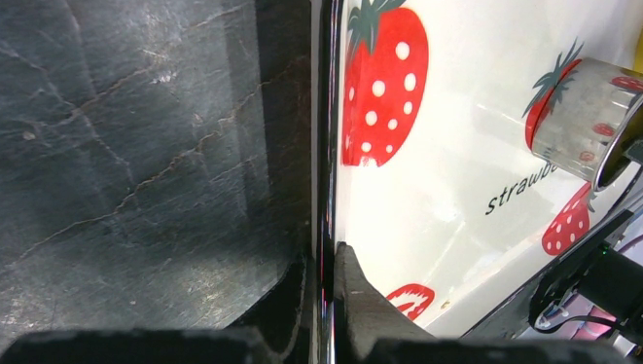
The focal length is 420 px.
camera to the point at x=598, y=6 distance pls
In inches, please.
Close to 7.4 in.

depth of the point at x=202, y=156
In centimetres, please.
10.6 cm from the camera.

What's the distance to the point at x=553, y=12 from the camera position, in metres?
0.166 m from the camera.

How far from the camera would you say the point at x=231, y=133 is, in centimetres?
Around 10.8 cm.

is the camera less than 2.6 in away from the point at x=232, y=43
no

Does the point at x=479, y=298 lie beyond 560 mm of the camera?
no

